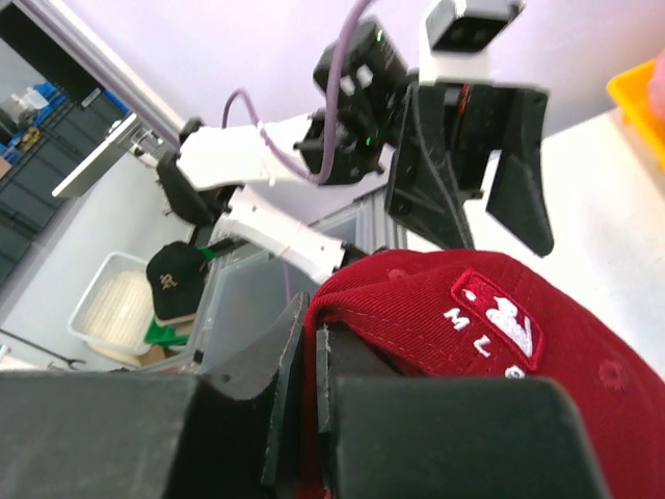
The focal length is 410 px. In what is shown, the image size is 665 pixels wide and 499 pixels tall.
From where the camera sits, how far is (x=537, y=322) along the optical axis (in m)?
0.114

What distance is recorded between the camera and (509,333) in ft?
0.356

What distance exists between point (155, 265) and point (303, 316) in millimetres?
1261

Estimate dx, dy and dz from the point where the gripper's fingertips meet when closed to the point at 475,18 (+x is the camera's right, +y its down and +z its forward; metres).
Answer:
(0.099, -0.171, 0.113)

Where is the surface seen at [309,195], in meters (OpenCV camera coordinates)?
(-0.056, -0.142, 0.968)

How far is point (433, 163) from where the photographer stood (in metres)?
0.274

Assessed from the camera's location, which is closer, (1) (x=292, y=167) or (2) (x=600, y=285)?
(1) (x=292, y=167)

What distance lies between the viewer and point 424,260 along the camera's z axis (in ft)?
0.440

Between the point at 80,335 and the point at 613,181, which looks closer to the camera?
the point at 613,181

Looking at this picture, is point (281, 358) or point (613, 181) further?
point (613, 181)

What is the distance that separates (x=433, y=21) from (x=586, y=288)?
440mm

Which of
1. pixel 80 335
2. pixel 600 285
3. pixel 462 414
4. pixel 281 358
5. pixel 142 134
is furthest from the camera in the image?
pixel 80 335

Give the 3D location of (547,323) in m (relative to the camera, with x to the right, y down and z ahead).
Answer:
(0.061, 0.019, 0.114)

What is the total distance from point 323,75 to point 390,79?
59 mm

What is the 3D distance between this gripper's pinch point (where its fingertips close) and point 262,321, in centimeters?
80.7

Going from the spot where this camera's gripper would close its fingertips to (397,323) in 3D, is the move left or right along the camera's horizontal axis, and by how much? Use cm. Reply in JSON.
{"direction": "right", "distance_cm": 2.3}

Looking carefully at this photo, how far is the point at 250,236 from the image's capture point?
0.611m

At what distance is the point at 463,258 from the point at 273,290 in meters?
0.870

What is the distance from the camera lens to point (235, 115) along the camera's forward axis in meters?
0.831

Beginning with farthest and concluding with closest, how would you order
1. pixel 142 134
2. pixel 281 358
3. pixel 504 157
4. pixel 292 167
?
pixel 142 134 → pixel 292 167 → pixel 504 157 → pixel 281 358

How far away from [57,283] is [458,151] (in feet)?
8.087

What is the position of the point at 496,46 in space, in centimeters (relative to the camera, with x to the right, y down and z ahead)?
(28.1, -36.0, 69.4)

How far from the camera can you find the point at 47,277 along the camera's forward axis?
2.159 metres

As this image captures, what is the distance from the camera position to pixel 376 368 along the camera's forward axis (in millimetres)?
79

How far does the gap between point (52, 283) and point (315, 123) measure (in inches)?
90.60

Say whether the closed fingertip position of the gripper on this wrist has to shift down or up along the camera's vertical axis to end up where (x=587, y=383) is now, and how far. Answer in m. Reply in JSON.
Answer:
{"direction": "down", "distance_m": 0.018}

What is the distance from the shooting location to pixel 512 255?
652mm
